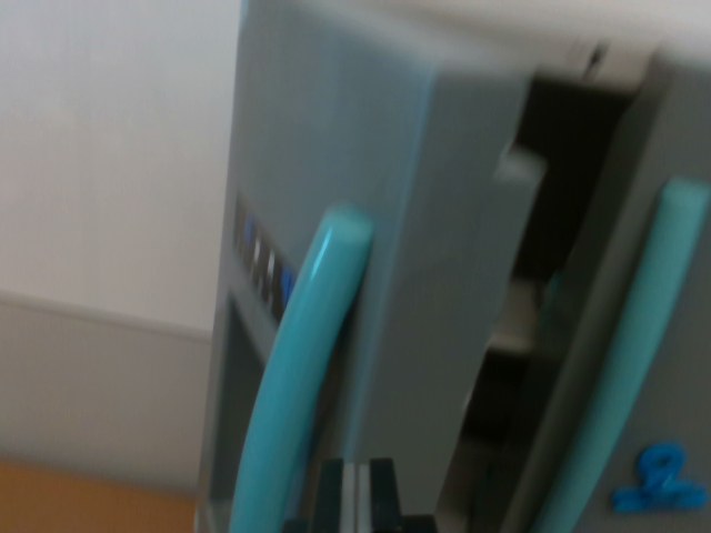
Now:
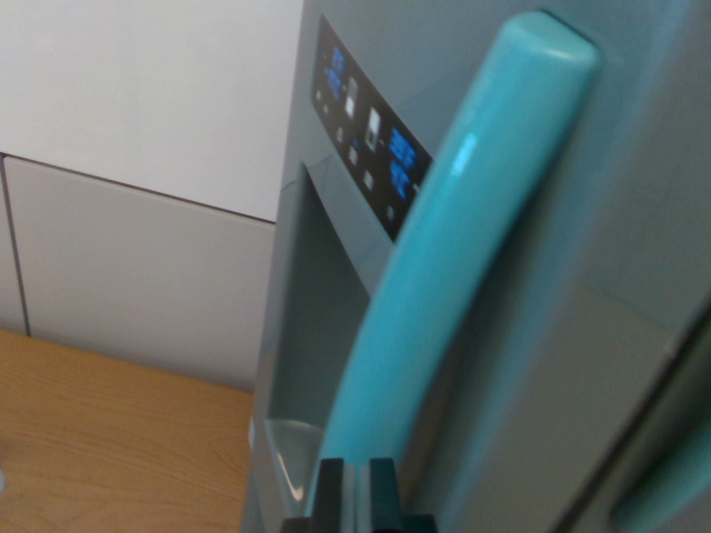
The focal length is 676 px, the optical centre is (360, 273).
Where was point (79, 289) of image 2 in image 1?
[39, 413]
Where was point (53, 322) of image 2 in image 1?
[13, 446]
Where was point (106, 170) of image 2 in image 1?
[67, 304]
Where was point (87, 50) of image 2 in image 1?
[54, 206]
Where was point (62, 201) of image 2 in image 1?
[27, 333]
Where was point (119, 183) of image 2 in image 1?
[79, 315]
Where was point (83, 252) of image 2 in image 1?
[44, 378]
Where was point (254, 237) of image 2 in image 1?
[200, 355]
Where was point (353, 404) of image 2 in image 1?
[253, 455]
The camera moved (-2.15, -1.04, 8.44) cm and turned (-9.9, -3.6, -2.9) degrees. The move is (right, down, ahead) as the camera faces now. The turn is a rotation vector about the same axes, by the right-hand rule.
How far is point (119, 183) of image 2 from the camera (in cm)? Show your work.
Same point in image 1: (79, 315)
Lens distortion: small
Corrected for the turn = (79, 315) rotated by (9.9, 3.6, 2.9) degrees = (127, 185)
Parallax in x = 127 − 119 = 8 px, too small to triangulate
Estimated depth ≈ 51.7 cm
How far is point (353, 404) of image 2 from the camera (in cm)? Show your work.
Same point in image 1: (253, 455)
Lens distortion: small
Corrected for the turn = (253, 455) rotated by (9.9, 3.6, 2.9) degrees = (293, 329)
Parallax in y = 329 − 404 = -75 px
Pixels from centre = 329 − 273 = 56 px
Depth = (focal length × move down − pixels from centre × move ahead) / parallax = (676 × (-1.04) − 56 × 8.44) / (-75) = (-703.04 − 472.64) / (-75) = -1175.68 / (-75) = 15.7 cm
